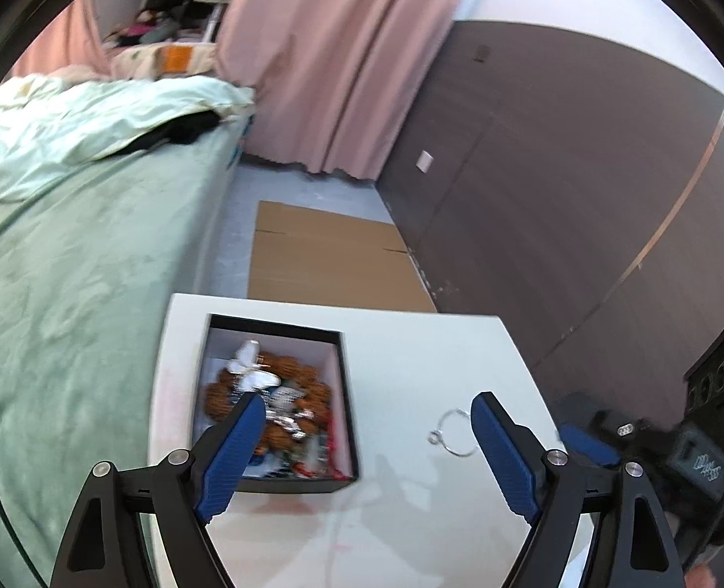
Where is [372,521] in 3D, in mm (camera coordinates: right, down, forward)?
(7, 176, 186)

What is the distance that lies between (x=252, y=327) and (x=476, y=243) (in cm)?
92.6

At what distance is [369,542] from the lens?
17.1 cm

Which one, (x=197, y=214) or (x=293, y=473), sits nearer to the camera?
(x=293, y=473)

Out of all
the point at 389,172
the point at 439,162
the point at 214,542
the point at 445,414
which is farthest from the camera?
the point at 389,172

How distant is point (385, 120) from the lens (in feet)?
4.646

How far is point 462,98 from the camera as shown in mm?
1069

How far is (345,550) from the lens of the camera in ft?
0.532

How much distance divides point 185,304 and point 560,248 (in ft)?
2.707

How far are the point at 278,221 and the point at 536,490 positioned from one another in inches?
49.83

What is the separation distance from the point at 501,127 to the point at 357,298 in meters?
0.816

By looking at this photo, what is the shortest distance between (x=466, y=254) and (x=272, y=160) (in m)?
1.143

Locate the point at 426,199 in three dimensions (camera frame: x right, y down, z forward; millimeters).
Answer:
(286, -426, 1288)

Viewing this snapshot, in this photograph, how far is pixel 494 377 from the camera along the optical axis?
0.346 metres

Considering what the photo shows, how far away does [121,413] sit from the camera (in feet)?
0.561

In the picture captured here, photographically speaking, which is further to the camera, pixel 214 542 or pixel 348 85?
pixel 348 85

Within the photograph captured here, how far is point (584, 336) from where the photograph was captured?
58.2 centimetres

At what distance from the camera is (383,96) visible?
1.320 meters

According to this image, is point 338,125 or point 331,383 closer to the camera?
point 331,383

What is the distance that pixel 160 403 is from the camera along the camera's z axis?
19.0 centimetres

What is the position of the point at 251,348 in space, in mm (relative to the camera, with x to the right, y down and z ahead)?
(-87, 42, 222)

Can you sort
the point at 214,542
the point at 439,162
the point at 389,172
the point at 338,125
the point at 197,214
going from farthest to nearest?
1. the point at 389,172
2. the point at 338,125
3. the point at 439,162
4. the point at 197,214
5. the point at 214,542

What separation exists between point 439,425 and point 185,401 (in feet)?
0.776
